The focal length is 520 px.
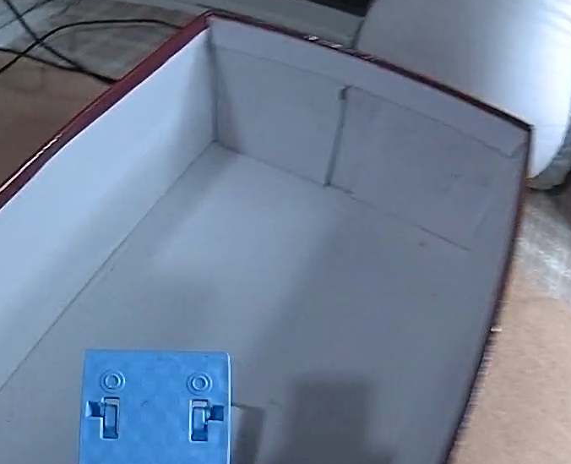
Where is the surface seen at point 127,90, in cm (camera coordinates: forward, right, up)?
(23.8, -7.2, 7.0)

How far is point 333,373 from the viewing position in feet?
0.842

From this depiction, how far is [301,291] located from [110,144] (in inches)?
5.01

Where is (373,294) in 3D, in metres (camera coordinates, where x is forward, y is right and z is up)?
(0.292, 0.050, -0.033)

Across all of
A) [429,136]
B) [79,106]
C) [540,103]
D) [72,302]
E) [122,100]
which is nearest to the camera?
[122,100]

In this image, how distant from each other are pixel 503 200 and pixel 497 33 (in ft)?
0.388

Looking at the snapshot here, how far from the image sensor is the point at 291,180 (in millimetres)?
343

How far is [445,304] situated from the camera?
0.294 meters

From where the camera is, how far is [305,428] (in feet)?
0.772

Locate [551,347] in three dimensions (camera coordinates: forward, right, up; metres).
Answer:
(0.288, 0.167, -0.059)

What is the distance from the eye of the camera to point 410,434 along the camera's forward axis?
22.7 cm

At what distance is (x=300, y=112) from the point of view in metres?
0.313

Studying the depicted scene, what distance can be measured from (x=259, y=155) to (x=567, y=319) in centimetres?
22.9

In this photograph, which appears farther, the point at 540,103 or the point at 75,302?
the point at 540,103

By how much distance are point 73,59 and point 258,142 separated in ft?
0.713

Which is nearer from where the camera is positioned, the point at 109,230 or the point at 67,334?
the point at 67,334

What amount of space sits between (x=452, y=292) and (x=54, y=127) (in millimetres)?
300

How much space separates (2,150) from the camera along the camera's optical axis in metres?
0.346

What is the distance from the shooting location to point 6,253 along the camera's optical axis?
0.648ft

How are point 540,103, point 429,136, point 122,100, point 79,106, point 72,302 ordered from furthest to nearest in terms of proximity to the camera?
point 79,106
point 540,103
point 429,136
point 72,302
point 122,100

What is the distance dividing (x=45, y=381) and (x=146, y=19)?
39.5cm

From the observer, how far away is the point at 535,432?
0.251m

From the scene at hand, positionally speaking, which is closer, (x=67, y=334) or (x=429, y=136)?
(x=67, y=334)
